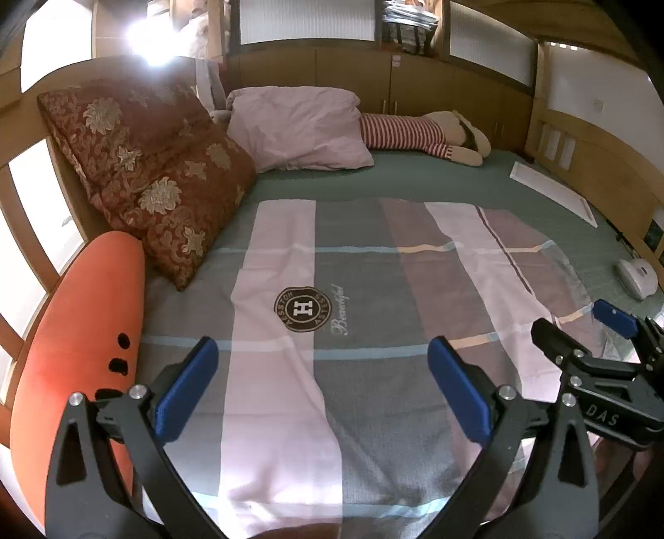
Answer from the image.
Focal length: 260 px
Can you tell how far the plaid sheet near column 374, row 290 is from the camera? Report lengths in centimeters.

~38.5 cm

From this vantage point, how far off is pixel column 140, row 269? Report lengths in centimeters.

~32.4 cm

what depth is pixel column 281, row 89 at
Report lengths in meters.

~0.802 m

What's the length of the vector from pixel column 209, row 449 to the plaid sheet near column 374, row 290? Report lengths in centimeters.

~31.7 cm

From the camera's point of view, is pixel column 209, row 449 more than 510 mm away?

no

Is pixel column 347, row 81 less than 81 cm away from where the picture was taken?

no

